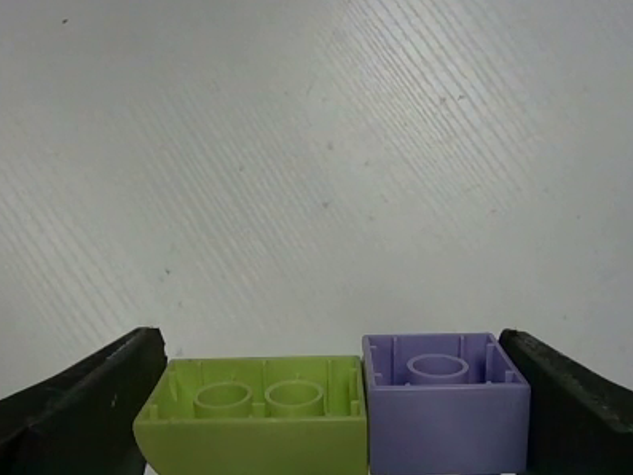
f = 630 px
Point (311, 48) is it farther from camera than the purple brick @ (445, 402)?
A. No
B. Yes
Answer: B. Yes
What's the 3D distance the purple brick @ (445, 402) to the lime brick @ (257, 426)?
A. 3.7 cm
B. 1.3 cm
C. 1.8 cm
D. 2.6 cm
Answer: A. 3.7 cm
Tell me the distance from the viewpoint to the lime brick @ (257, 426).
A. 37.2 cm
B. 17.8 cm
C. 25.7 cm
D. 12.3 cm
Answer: D. 12.3 cm
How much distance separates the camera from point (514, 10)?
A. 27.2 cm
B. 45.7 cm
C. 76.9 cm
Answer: A. 27.2 cm
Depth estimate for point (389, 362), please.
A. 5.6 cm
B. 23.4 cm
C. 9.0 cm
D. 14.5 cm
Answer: D. 14.5 cm
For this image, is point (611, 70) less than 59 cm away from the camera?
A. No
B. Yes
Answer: B. Yes
